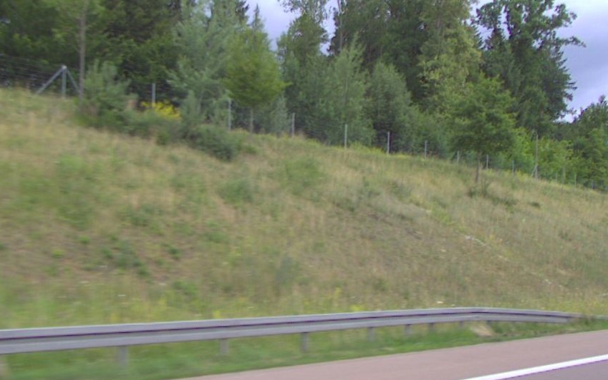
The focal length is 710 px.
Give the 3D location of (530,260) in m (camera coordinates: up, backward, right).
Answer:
(-3.30, -35.44, 10.68)

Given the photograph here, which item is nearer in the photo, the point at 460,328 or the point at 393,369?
the point at 393,369

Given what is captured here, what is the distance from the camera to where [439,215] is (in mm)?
36092

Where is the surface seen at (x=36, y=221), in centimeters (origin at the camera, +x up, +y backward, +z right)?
(-74, -1759, -685)

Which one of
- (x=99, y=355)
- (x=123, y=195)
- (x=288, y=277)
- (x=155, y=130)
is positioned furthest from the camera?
(x=155, y=130)

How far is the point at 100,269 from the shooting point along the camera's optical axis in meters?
16.7

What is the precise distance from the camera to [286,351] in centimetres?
1234

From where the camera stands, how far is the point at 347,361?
39.9 ft

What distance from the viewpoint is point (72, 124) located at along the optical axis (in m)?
26.1

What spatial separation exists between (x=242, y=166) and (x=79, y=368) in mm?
21572

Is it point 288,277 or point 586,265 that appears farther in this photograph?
point 586,265

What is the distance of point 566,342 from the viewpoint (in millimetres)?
16474

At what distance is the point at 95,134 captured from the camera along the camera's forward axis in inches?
1013

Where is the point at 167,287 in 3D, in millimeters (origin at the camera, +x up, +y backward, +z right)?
(-2268, -16987, -3333)

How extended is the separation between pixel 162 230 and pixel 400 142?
135 ft

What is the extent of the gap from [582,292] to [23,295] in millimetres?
26459

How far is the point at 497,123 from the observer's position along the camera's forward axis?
5026cm

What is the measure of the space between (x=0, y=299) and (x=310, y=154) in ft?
87.0

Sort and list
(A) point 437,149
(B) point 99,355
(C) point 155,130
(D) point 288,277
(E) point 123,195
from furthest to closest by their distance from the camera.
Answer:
(A) point 437,149 → (C) point 155,130 → (E) point 123,195 → (D) point 288,277 → (B) point 99,355

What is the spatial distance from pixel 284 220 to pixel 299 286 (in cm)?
546

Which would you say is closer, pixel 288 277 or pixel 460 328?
pixel 460 328

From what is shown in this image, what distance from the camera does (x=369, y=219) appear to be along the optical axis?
31110 millimetres

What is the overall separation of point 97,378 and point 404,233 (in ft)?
76.2
